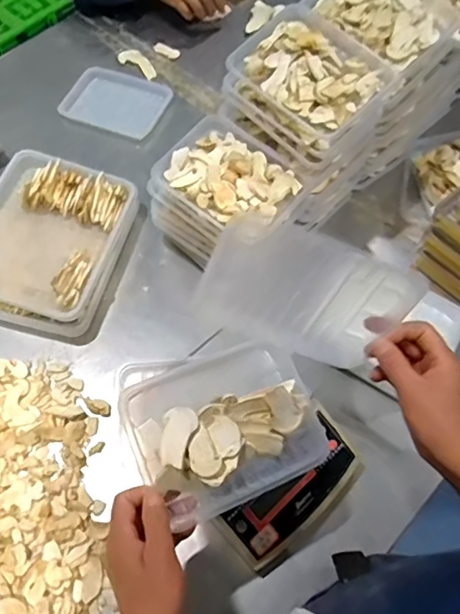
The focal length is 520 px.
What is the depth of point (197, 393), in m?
0.470
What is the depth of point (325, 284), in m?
0.475
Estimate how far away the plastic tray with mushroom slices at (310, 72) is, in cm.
65.3
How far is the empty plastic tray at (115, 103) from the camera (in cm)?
97.8
